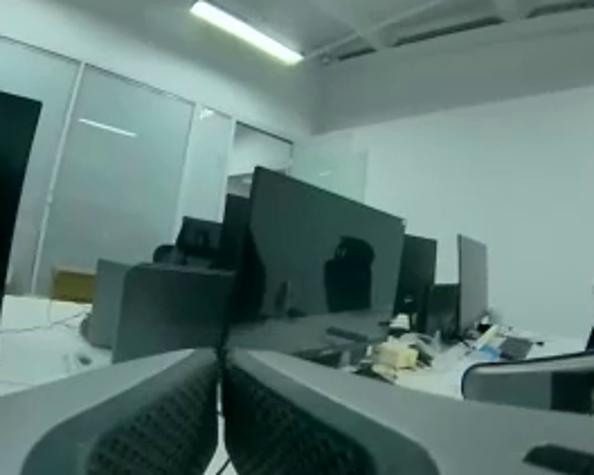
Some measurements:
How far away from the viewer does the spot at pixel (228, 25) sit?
2.69 metres

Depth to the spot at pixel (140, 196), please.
3.03 metres

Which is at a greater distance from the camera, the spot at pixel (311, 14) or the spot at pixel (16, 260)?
the spot at pixel (311, 14)

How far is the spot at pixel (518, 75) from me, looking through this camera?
2.96 metres

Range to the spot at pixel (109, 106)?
2.69 metres

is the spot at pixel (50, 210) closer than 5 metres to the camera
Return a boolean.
true

